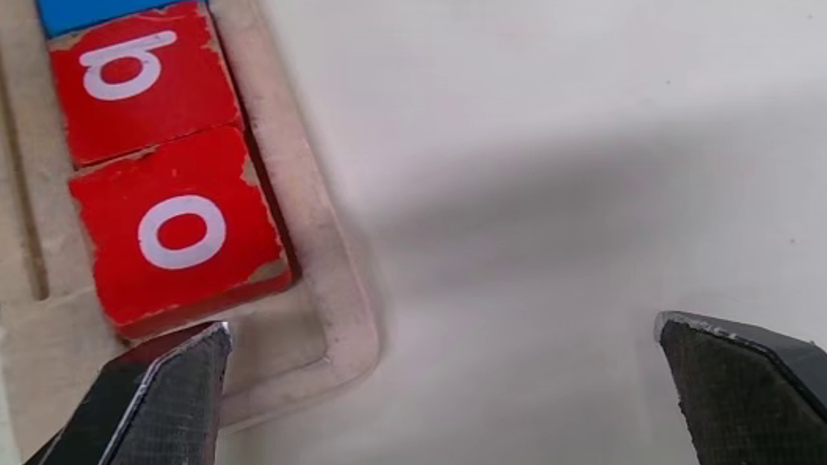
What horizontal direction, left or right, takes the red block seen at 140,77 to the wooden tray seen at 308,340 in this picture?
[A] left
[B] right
[B] right
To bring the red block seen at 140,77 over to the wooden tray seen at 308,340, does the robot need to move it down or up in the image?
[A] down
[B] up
[A] down
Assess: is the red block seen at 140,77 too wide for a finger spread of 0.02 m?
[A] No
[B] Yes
[B] Yes
